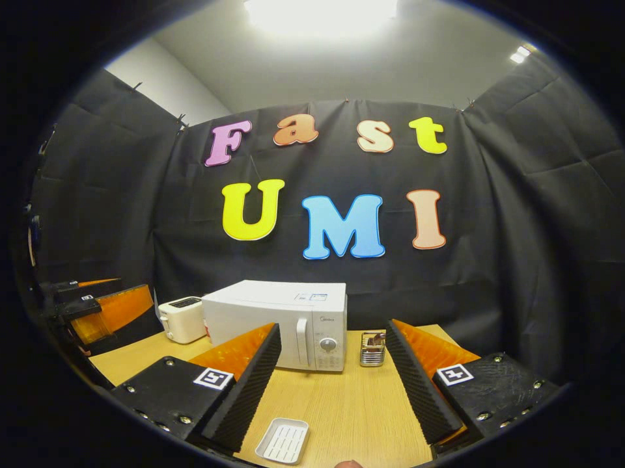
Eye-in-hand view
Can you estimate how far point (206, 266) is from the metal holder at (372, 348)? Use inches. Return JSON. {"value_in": 33.2}
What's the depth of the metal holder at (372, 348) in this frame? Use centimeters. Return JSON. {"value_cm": 47.4}
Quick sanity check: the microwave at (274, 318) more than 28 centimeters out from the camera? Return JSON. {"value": true}
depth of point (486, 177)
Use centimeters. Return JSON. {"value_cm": 73.5}
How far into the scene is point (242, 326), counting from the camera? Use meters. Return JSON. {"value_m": 0.496}
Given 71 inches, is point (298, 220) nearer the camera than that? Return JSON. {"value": true}
